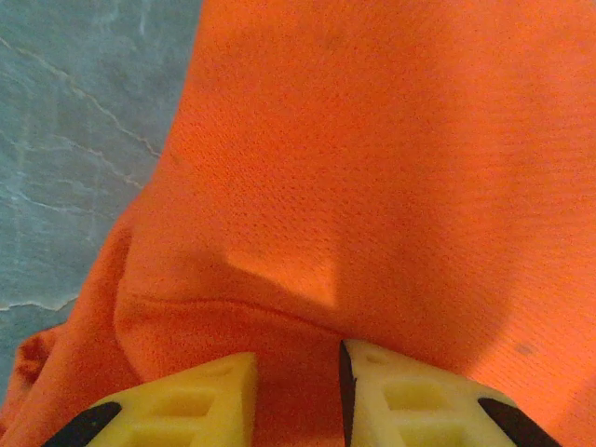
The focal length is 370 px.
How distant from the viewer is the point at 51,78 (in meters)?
0.099

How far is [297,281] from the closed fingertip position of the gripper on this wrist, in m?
0.020

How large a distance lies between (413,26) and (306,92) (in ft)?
0.105

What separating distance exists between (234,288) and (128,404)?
0.038 m

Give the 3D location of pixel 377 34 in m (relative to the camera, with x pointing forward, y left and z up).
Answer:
(0.095, -0.022, 0.049)

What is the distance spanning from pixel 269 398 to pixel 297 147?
0.068 meters

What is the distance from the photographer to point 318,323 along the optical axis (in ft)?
0.318

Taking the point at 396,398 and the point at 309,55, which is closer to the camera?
the point at 396,398

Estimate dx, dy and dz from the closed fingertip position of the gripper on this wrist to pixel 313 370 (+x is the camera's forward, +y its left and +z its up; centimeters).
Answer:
(0.5, -0.4, -0.5)

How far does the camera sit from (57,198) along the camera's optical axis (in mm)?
105

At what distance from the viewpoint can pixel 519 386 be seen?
9.8cm

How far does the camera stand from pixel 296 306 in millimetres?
97

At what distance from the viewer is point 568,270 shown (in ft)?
0.313

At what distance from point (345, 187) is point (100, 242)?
0.072 meters

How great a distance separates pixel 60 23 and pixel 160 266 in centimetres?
7.0

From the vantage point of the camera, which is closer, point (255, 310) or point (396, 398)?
point (396, 398)

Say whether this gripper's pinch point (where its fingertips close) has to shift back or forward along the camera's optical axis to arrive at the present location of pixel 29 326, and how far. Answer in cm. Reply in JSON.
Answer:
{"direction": "forward", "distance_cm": 1.9}

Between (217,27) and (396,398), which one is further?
(217,27)

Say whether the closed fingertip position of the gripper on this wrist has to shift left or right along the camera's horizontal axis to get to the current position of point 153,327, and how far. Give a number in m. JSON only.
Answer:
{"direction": "left", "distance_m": 0.037}

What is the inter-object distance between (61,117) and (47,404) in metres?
0.075

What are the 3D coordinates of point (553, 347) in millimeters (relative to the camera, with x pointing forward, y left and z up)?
(97, -70, -33)

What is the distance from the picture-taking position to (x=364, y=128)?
97 millimetres

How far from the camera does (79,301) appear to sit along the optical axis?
96mm

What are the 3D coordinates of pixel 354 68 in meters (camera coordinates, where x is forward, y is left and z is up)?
(0.096, -0.016, 0.041)

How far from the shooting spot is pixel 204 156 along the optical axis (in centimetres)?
9.5
